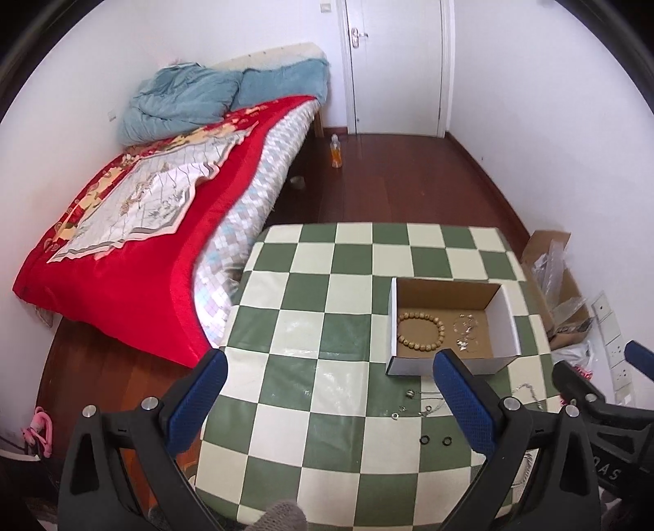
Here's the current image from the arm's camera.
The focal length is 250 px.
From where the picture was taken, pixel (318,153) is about 185.1 cm away.
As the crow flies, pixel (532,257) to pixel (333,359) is 93.6 cm.
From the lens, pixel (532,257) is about 76.6 cm away.
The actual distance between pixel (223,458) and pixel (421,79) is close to 259.8 cm.
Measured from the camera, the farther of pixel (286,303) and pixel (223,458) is pixel (286,303).
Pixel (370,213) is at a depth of 129.4 cm.
